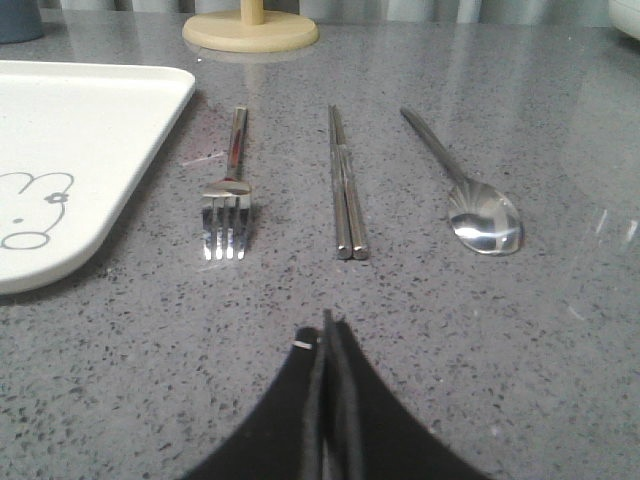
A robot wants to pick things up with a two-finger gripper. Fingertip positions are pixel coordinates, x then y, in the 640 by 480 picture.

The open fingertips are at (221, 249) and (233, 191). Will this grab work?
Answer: Yes

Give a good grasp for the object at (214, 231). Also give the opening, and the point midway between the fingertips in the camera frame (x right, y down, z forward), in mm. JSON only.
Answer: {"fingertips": [[182, 217], [274, 219]], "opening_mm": 44, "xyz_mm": [-43, -5, 241]}

